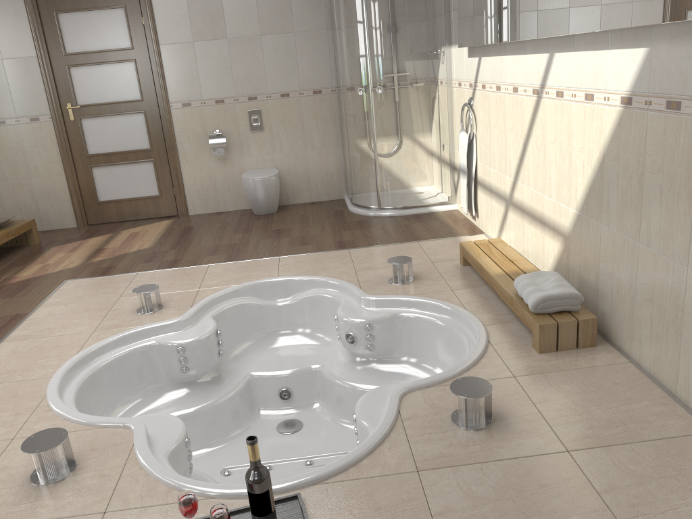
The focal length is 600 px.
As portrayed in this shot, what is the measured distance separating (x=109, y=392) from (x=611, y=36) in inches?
112

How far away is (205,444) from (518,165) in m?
2.39

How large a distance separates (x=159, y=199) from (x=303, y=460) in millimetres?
3519

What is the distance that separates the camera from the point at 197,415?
319 cm

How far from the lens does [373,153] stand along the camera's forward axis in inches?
198

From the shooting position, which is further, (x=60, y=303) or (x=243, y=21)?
(x=243, y=21)

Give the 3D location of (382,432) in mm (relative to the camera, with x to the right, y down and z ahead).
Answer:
(131, 614, 2124)

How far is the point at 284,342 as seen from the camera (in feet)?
12.4

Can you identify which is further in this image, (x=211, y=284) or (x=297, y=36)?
(x=297, y=36)

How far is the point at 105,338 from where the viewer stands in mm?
3186

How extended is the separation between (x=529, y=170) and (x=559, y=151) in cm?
42

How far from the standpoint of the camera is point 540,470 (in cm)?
189

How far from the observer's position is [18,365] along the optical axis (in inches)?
117

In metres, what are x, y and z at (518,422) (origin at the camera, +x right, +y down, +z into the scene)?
(0.62, 0.58, 2.14)

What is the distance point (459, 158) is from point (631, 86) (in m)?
2.34

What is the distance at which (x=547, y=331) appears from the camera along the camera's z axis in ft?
8.44

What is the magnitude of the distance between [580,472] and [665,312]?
0.73 metres

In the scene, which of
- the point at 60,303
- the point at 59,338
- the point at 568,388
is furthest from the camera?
the point at 60,303

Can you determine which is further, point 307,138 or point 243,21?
point 307,138

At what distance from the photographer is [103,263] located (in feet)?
14.9

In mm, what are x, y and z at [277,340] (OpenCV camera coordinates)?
(-435, 512, 3802)

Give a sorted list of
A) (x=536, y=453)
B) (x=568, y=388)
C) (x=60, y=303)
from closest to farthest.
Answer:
1. (x=536, y=453)
2. (x=568, y=388)
3. (x=60, y=303)

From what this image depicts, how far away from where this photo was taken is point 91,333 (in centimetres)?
326
